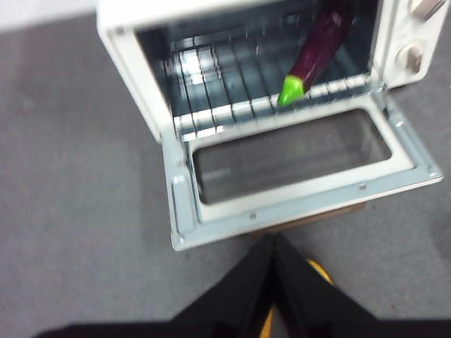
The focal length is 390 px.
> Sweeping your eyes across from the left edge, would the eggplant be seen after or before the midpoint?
after
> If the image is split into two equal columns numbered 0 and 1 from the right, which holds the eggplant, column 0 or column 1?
column 0
